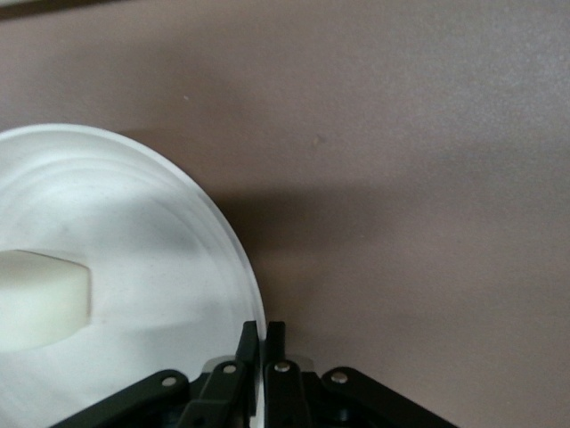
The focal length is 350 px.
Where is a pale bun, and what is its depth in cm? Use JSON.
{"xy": [36, 299], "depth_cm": 15.6}
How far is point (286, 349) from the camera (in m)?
0.168
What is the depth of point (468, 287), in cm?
14.6
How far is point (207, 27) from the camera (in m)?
0.147
